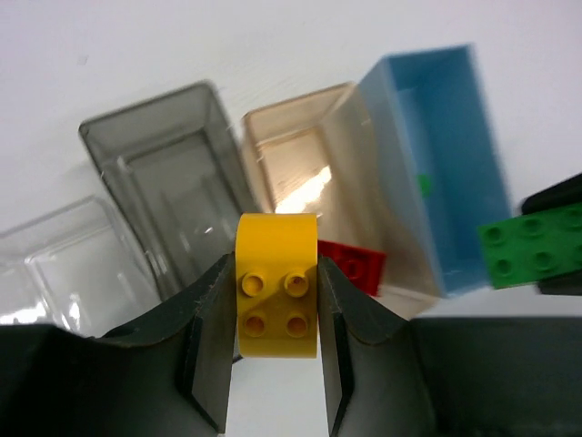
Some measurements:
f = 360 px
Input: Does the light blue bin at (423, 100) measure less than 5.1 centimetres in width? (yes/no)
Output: no
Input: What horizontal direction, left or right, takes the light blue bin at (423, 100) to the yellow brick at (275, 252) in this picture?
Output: left
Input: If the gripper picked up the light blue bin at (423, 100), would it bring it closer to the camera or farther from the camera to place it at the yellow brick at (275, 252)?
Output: closer
